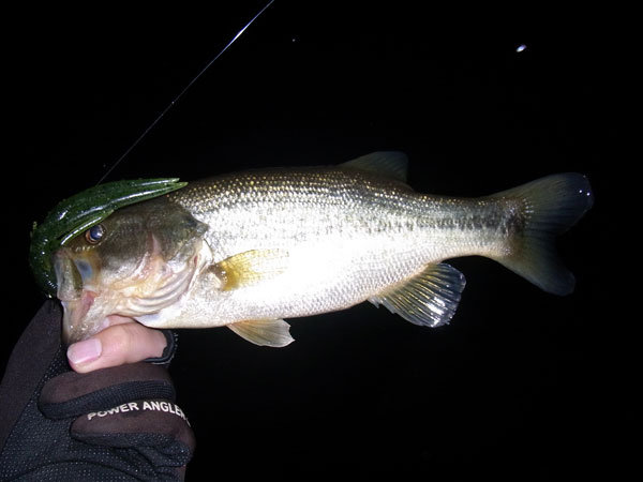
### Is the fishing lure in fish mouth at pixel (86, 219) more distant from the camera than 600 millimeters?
no

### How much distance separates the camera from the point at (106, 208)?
approximately 274 millimeters

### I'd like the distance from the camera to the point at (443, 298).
approximately 324 millimeters

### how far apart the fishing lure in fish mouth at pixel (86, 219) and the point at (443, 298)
approximately 233 millimeters

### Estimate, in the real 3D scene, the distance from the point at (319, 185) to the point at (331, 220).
approximately 24 millimeters

